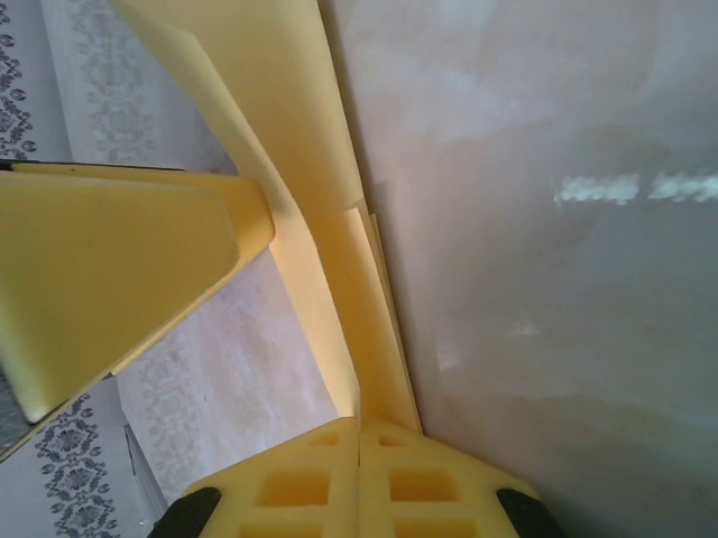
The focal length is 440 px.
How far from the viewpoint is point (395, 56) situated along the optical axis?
0.240 feet

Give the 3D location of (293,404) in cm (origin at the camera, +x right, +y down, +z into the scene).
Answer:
(-1.9, 3.8, 12.9)

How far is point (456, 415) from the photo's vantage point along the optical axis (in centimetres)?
7.6

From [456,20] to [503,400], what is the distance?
0.057 meters

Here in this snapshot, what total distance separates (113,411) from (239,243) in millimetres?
619

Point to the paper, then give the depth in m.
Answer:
(286, 101), 0.088 m

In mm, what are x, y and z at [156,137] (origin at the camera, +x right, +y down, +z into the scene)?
(-91, -61, 196)

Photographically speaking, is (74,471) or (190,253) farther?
(74,471)

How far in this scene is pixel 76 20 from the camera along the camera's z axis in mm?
311

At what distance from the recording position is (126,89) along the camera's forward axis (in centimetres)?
22.6

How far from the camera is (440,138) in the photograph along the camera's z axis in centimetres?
6.9

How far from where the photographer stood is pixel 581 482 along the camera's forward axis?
5.9cm

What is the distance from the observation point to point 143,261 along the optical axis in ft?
0.212

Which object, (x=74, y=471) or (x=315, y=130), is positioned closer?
(x=315, y=130)

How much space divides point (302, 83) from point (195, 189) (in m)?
0.030

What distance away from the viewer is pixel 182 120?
164 millimetres

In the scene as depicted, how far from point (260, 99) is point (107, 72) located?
0.752ft

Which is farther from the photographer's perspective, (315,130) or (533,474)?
(315,130)
